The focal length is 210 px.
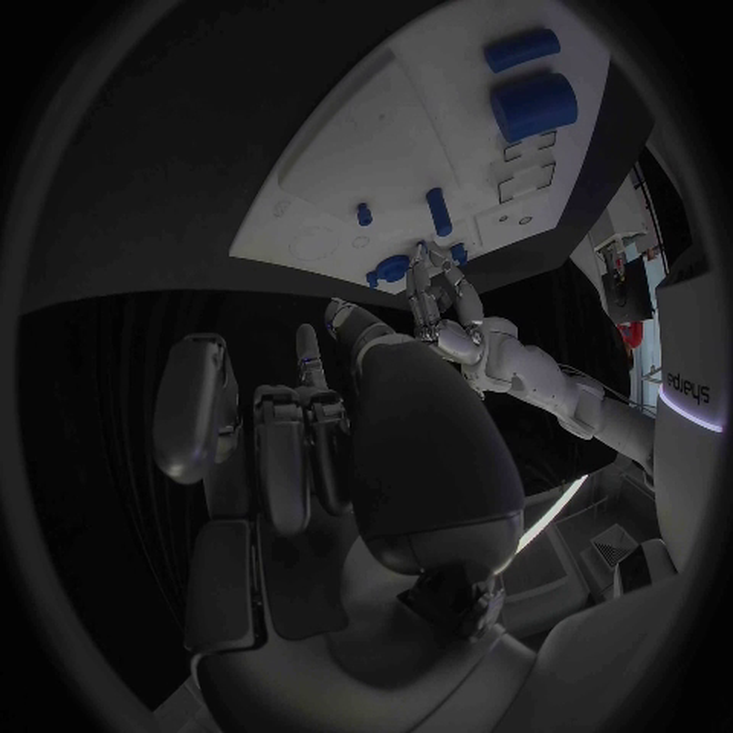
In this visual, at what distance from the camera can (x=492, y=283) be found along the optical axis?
609 millimetres

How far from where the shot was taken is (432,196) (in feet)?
0.535

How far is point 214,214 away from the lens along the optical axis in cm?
13.8

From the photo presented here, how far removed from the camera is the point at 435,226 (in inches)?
6.62

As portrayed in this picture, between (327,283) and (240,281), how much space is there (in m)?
0.152

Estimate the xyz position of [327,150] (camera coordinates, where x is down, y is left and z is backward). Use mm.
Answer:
(-113, 22, -105)

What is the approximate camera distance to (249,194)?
0.138m

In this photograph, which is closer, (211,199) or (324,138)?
(324,138)

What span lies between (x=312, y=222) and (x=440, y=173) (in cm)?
13.0

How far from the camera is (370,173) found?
13.3cm

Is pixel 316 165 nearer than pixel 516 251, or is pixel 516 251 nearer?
pixel 316 165

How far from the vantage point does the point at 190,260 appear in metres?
0.170

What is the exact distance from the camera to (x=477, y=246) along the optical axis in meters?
0.315

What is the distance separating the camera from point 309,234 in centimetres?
20.6

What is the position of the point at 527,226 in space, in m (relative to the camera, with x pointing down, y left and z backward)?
(-0.189, -0.282, -0.250)

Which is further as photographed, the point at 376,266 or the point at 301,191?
the point at 376,266

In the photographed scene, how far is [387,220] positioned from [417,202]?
1.56 inches

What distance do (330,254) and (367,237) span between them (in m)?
0.053

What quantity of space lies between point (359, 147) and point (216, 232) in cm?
15.2

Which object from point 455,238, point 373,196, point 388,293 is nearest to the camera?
point 373,196

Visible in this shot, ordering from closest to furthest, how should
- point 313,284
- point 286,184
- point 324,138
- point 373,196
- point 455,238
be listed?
point 324,138 < point 286,184 < point 373,196 < point 455,238 < point 313,284

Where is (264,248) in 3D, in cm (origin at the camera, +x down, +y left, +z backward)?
(-10.6, 10.9, -20.2)

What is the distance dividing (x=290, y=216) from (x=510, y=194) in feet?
0.772
